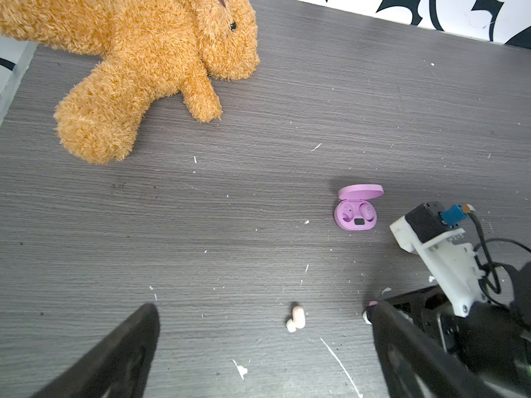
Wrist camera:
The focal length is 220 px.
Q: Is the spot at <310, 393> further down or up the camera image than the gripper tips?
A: down
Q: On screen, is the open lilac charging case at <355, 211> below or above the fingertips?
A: above
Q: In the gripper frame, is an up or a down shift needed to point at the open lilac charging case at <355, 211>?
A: down
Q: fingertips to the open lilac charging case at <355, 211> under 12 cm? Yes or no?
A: no
